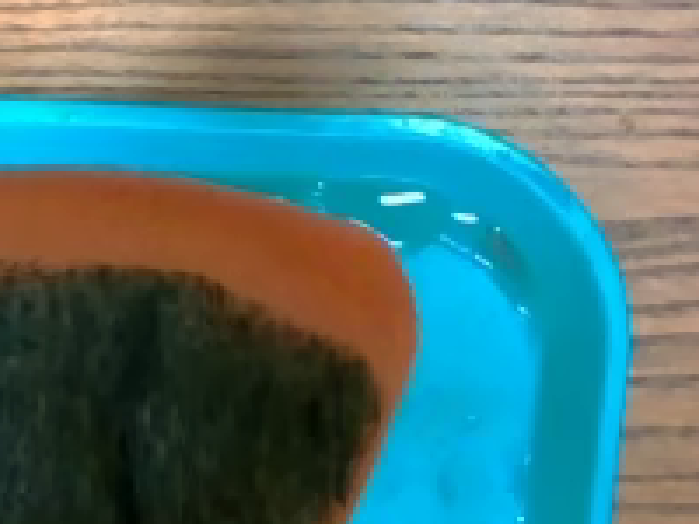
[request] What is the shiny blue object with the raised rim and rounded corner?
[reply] It is a blue tray.
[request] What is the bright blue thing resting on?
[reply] A wood-grain tabletop.
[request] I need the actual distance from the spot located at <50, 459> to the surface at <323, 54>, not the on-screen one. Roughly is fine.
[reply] approximately 19cm
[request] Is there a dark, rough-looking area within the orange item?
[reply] Yes, there is.
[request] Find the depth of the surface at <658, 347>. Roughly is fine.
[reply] approximately 26cm
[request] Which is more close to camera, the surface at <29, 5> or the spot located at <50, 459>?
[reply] the spot located at <50, 459>
